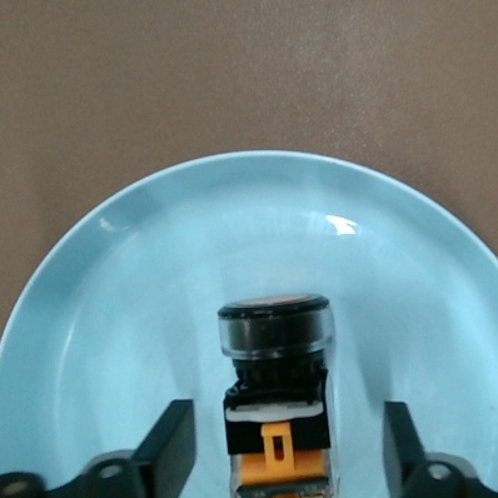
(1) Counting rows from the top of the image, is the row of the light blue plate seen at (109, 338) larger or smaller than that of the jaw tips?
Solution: Smaller.
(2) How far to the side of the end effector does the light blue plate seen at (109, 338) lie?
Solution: Left by 6.4 centimeters.
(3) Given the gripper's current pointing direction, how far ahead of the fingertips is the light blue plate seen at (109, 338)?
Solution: 1.0 centimeters.
